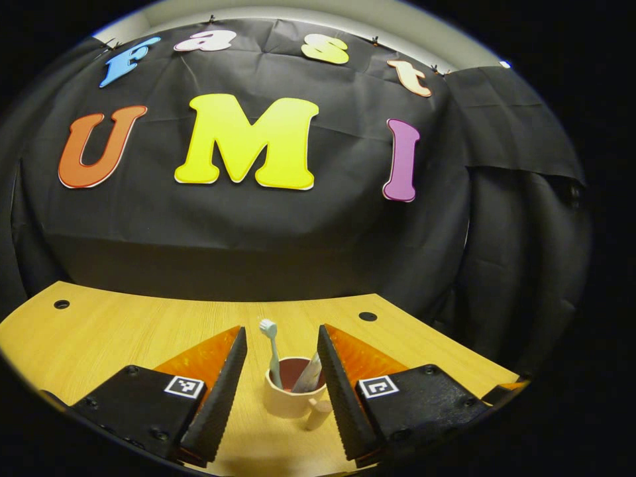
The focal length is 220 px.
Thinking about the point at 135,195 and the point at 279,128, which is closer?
the point at 135,195

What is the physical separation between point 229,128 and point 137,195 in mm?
287

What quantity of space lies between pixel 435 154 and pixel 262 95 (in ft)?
2.00

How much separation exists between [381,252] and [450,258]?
0.36m

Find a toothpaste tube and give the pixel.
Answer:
(309, 376)

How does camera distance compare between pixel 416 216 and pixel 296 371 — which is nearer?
pixel 296 371

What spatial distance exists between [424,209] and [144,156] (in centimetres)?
82.9

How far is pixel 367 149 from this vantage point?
0.55 metres

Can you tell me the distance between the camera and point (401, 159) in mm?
588

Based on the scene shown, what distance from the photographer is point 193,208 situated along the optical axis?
411 millimetres

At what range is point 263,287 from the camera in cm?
52.0

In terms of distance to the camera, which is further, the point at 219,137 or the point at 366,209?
the point at 366,209

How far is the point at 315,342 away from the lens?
0.39 metres

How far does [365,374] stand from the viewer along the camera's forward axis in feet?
0.26

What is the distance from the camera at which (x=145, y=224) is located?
1.193ft

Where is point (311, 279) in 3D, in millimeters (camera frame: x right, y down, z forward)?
(-15, 128, 567)

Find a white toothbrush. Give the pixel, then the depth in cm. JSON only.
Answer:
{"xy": [275, 368], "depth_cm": 18.9}

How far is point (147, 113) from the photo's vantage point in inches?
12.47

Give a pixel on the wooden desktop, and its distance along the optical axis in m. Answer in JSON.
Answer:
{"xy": [128, 330], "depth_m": 0.256}

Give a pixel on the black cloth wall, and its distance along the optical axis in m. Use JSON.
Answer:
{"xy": [262, 232], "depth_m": 0.480}

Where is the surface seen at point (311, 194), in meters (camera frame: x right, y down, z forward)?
(-0.015, -0.122, 0.509)

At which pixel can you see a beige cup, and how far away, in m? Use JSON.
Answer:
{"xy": [288, 400], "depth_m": 0.164}
